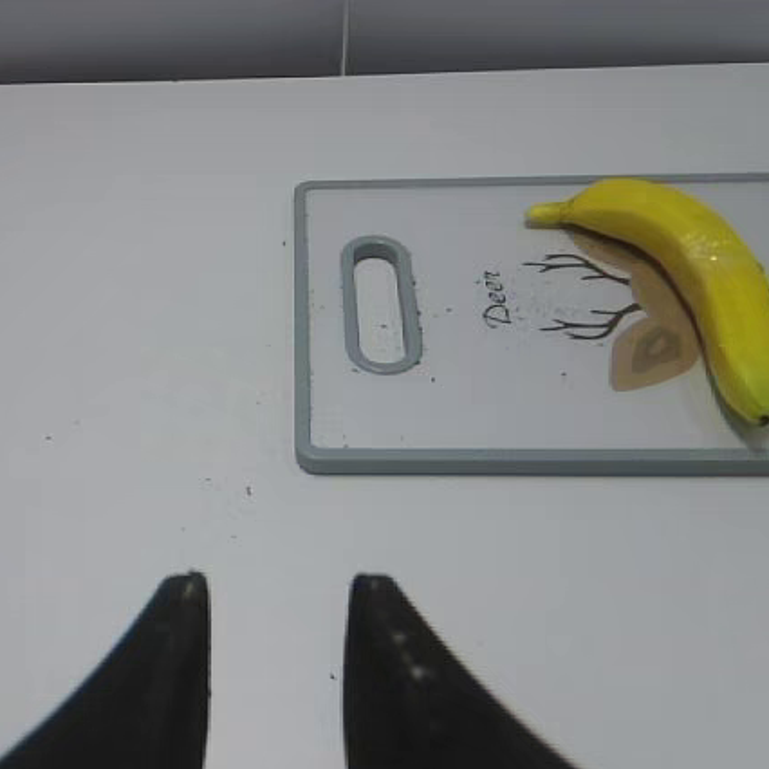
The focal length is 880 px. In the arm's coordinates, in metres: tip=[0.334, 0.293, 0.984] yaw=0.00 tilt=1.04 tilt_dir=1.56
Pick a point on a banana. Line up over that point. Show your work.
Banana: pixel (715, 271)
Going straight down, the gripper lands: below the picture
Offset right in the picture ≈ 0.229 m
Offset up in the picture ≈ 0.289 m
Picture right, in the arm's axes = (cos(yaw), sin(yaw)) = (cos(0.00), sin(0.00)) = (1.000, 0.000)
Picture up, in the arm's axes = (-sin(yaw), cos(yaw)) = (0.000, 1.000)
Move = offset right × picture right + offset up × picture up = 0.229 × (1.000, 0.000) + 0.289 × (0.000, 1.000) = (0.229, 0.289) m
New position = tip + move = (0.334, 0.293) + (0.229, 0.289) = (0.563, 0.582) m
Distance to move = √(0.229² + 0.289²) = 0.369 m
Already lined up (within 0.02 m)? 0.369 ≥ 0.02, so no
